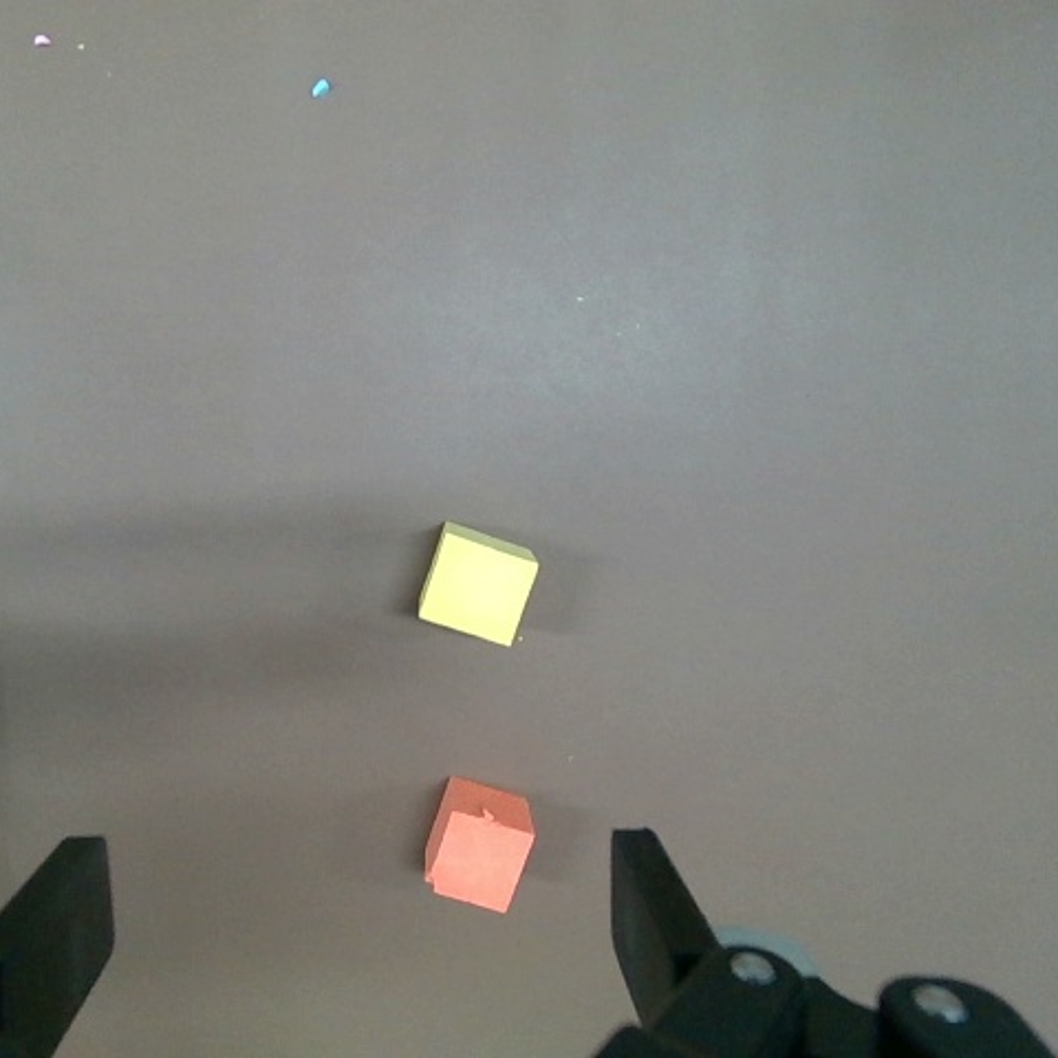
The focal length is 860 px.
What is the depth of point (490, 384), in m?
0.58
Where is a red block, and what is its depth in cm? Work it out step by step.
Location: (481, 843)
Opposite edges: (461, 899), (497, 790)
Size in the image = sqrt((497 - 461)^2 + (899 - 790)^2) = 115 px
Real size: about 7.7 cm
Depth = focal length * real size / size in the image = 860 * 7.7 / 115 = 57.6 cm
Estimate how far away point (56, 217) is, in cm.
57.4
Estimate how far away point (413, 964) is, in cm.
65.2
